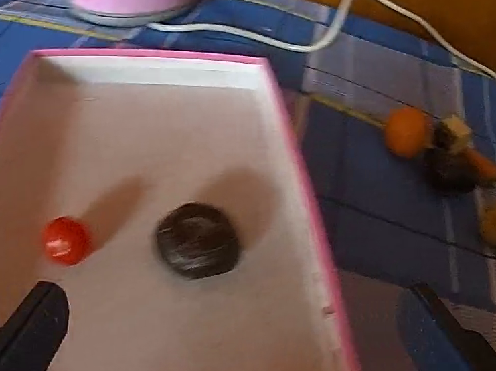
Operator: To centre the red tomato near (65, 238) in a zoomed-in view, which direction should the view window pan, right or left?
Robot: left
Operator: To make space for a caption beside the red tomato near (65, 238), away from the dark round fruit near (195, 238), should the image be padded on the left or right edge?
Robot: left
